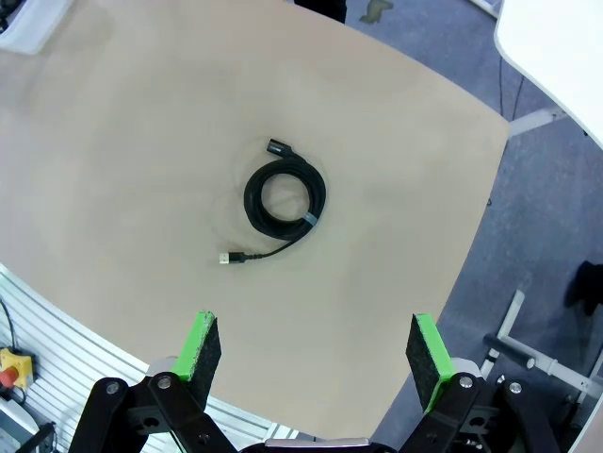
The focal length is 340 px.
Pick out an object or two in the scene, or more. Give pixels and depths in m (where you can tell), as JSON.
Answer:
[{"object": "tie", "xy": [309, 218]}, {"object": "tabletop", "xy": [114, 150], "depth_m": 0.448}]

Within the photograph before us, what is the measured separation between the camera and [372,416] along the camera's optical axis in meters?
0.483

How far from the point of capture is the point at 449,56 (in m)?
1.376

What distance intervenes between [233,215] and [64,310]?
0.322m

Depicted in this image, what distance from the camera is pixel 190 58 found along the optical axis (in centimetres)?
45.1

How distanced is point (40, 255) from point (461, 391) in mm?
594

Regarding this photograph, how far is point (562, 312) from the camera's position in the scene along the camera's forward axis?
1.448 metres

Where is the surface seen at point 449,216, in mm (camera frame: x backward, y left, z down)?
(-480, -221, -27)

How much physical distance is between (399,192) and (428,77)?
194 mm

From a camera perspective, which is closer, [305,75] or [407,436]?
[305,75]

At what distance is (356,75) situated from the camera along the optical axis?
1.530ft

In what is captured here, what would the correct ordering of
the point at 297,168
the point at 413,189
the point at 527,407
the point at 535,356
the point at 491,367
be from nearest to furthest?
the point at 527,407 → the point at 297,168 → the point at 413,189 → the point at 535,356 → the point at 491,367

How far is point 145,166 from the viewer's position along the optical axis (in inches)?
17.78

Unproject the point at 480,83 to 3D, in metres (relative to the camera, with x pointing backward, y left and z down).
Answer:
(-1.386, -0.866, -0.728)

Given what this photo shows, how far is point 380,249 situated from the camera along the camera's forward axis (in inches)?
18.69

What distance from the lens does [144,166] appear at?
45.2cm

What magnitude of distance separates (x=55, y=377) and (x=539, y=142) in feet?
6.960

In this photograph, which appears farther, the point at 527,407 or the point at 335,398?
the point at 335,398
